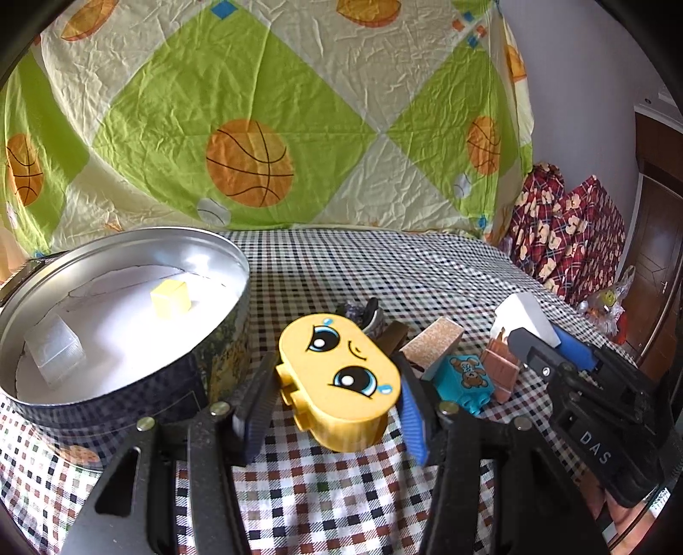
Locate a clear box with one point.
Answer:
(53, 350)

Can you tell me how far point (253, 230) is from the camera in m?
0.480

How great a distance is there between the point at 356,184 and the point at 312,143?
0.398ft

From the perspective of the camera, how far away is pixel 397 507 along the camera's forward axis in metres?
0.106

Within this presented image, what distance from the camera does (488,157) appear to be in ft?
1.705

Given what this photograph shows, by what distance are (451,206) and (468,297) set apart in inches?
13.01

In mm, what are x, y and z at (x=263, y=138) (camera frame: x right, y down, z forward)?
(-118, -259, 374)

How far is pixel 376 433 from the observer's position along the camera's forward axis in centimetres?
9.3

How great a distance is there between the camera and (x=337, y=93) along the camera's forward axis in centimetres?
36.8

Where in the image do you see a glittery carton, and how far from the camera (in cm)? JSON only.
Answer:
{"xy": [431, 346], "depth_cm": 17.9}

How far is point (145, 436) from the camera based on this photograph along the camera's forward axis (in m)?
0.055

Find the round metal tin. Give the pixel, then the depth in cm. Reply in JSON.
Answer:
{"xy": [214, 342], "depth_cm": 12.9}

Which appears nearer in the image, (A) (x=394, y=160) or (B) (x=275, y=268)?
(B) (x=275, y=268)

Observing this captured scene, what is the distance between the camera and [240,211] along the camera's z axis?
0.444 meters

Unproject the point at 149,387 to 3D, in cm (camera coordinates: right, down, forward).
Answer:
(-8.5, 4.4, 9.3)

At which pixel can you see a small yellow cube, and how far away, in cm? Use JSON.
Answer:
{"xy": [170, 300], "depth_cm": 20.3}

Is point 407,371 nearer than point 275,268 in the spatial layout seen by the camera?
Yes

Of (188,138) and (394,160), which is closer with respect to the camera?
(188,138)

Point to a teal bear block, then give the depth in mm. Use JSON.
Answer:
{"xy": [465, 380], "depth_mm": 165}

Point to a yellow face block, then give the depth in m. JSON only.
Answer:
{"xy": [340, 380], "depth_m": 0.097}

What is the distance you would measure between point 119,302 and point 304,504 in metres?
0.275

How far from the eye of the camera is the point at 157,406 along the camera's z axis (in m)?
0.099

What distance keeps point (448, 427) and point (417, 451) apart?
0.013 metres
